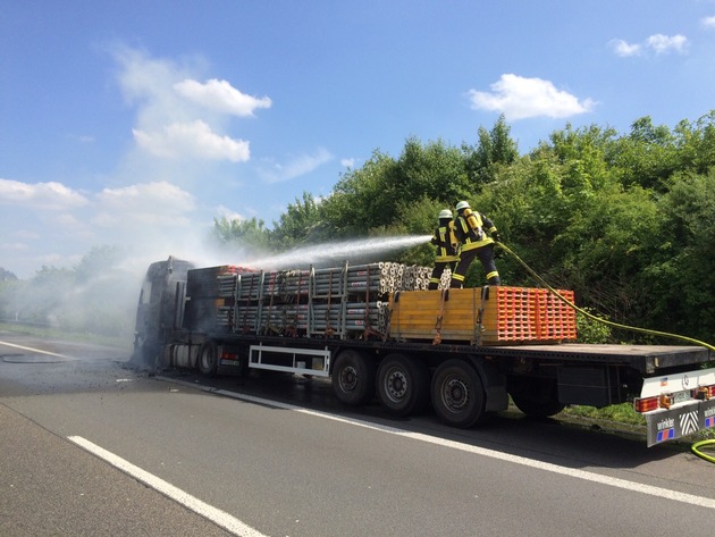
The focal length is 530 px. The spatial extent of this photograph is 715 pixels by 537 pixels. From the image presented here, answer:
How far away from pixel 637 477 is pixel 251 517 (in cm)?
370

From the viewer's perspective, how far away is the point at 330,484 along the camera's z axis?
15.5 ft

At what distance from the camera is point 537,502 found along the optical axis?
434 centimetres

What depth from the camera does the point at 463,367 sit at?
7.17 metres

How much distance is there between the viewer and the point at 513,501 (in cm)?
436

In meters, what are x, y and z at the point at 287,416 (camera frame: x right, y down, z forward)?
(-1.04, 2.20, 7.89)

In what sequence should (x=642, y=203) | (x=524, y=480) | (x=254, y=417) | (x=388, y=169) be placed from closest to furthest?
(x=524, y=480), (x=254, y=417), (x=642, y=203), (x=388, y=169)

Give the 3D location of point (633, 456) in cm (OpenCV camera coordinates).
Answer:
(309, 211, 591)

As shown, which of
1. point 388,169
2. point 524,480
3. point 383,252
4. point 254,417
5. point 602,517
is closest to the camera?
point 602,517

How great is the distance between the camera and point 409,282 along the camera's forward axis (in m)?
9.09

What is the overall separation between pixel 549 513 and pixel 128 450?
429 cm

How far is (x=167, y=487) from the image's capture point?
4.53 meters

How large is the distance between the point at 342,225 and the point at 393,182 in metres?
3.38

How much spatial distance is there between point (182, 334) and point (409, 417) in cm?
753

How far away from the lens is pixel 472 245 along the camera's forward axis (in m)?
8.65

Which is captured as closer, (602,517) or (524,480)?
(602,517)

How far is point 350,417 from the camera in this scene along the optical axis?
7957mm

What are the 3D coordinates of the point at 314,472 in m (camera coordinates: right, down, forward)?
(-0.41, 1.96, 5.05)

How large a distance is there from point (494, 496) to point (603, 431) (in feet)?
11.8

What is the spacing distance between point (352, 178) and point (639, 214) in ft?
56.0

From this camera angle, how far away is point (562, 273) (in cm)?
1246

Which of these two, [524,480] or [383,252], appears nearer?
[524,480]

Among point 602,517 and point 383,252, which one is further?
point 383,252
